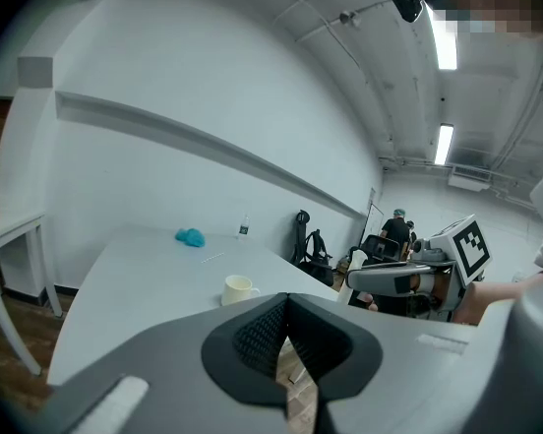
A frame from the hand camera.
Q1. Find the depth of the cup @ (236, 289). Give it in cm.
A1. Its depth is about 39.5 centimetres.

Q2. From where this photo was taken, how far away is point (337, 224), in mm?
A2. Estimated at 2678 millimetres.

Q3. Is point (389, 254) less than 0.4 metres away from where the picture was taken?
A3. No.

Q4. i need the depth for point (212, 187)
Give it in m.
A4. Estimated at 1.221 metres.

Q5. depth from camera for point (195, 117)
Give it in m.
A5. Looks like 0.889 metres.

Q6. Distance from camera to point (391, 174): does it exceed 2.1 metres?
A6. Yes.

